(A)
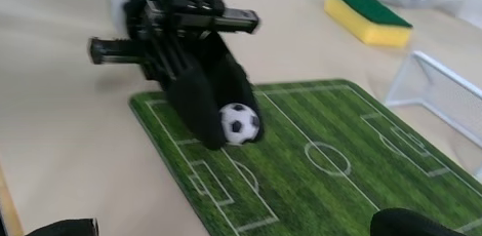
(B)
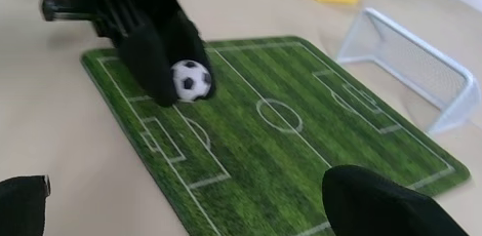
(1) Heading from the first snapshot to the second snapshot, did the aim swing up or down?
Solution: down
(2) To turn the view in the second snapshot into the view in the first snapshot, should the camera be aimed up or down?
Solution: up
